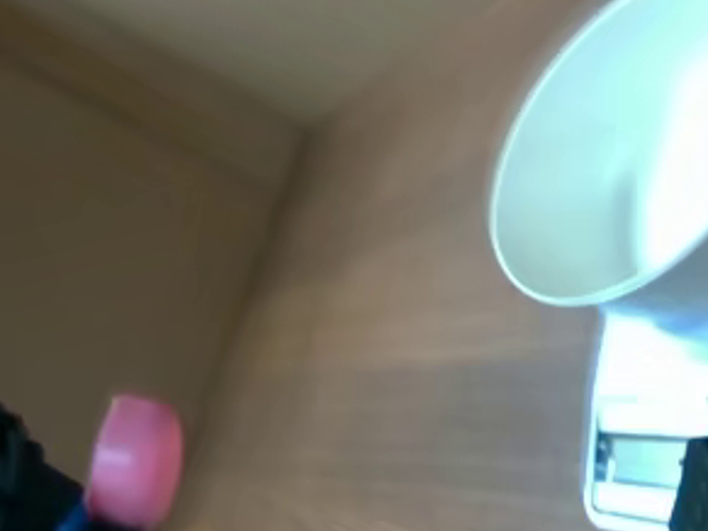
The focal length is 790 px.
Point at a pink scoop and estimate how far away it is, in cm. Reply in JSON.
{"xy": [139, 446], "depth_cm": 40.5}
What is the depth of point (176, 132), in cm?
109.1
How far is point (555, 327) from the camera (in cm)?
48.9
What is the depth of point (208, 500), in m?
0.87
